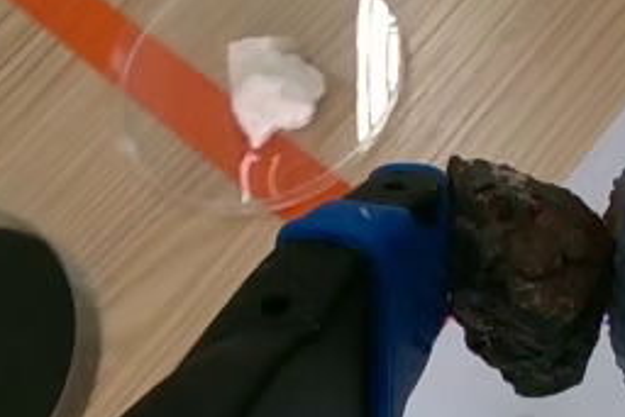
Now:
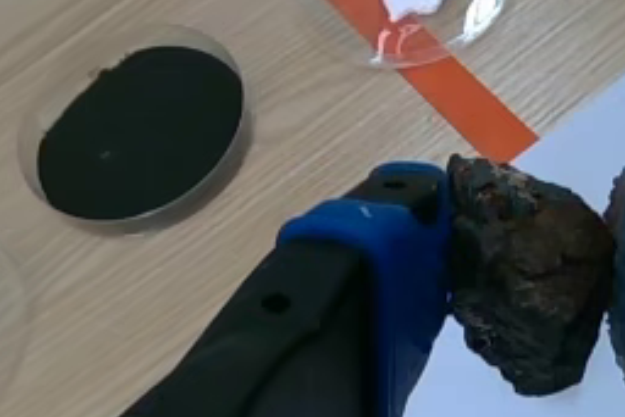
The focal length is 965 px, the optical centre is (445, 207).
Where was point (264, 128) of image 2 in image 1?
[115, 327]
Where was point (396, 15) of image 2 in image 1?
[259, 139]
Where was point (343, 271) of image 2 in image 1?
on the gripper
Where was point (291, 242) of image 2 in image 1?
on the gripper
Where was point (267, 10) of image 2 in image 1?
[90, 154]
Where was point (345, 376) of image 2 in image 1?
on the gripper
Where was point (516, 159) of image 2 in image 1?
hidden
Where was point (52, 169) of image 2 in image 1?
out of view
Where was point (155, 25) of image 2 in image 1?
out of view
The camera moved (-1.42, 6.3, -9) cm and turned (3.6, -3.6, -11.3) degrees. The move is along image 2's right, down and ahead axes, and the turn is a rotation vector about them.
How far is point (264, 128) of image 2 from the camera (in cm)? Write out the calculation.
Same point in image 1: (115, 327)
Lens distortion: small
Corrected for the turn = (115, 327) rotated by (-3.6, 3.6, 11.3) degrees = (156, 325)
Shift in y = 325 - 128 = 197 px
Pixels from centre = 325 - 207 = 118 px
Depth = (focal length × move down - pixels from centre × move ahead) / shift = (965 × 6.3 - 118 × (-9)) / 197 = (6079.5 - (-1062)) / 197 = 7141.5 / 197 = 36.3 cm
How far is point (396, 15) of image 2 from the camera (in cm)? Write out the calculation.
Same point in image 1: (259, 139)
Lens distortion: small
Corrected for the turn = (259, 139) rotated by (-3.6, 3.6, 11.3) degrees = (332, 171)
Shift in y = 171 - 15 = 156 px
Pixels from centre = 171 - 207 = -36 px
Depth = (focal length × move down - pixels from centre × move ahead) / shift = (965 × 6.3 - (-36) × (-9)) / 156 = (6079.5 - 324) / 156 = 5755.5 / 156 = 36.9 cm
